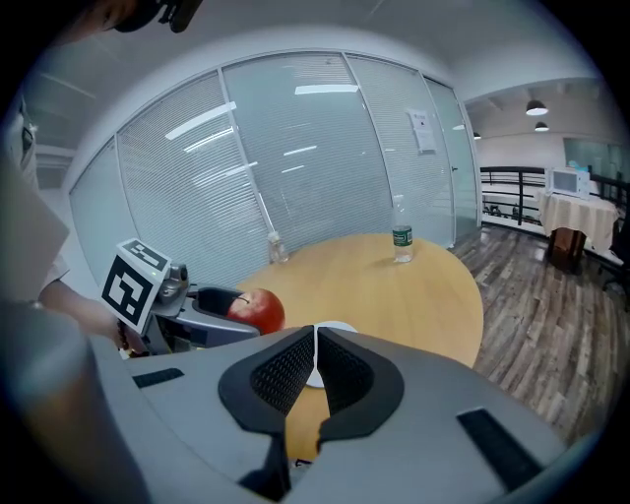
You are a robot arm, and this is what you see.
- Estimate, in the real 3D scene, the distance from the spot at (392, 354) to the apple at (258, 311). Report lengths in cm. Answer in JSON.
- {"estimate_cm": 15.6}
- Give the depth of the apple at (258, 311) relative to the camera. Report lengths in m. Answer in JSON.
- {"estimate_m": 0.169}
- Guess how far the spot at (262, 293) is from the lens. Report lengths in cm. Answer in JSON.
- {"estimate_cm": 19.1}
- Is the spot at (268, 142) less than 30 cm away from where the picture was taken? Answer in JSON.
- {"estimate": false}
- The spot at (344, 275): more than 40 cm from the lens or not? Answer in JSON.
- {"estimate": true}
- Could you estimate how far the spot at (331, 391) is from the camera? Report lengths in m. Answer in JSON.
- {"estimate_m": 0.078}
